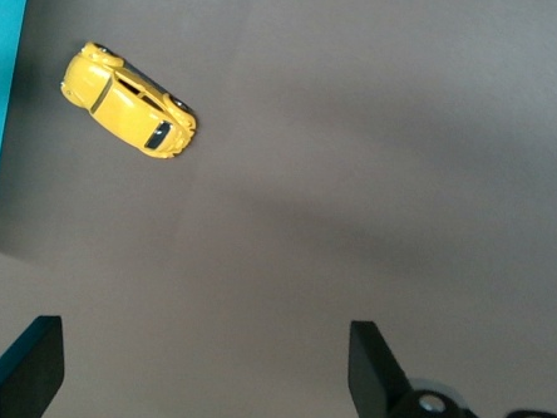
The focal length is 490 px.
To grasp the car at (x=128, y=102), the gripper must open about 5.1 centimetres.
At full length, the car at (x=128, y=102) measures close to 10.5 centimetres.
